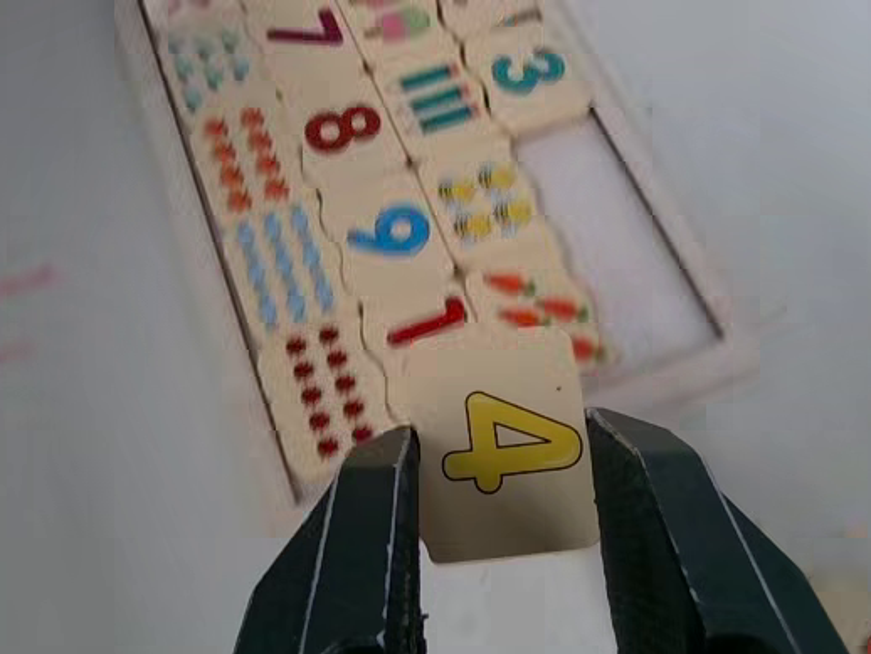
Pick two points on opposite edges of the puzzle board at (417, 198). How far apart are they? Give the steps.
Real size ≈ 12.7 cm
Edges: (192, 268), (634, 132)
Apparent size = √((634 - 192)² + (268 - 132)²) = 462 px
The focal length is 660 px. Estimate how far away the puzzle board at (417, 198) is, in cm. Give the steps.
Depth = focal length × real size / apparent size = 660 × 12.7 / 462 = 18.1 cm
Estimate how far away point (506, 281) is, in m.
0.168
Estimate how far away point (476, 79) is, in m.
0.189
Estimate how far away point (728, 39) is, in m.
0.197
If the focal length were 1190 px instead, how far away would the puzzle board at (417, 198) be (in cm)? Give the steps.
Depth = focal length × real size / apparent size = 1190 × 12.7 / 462 = 32.7 cm
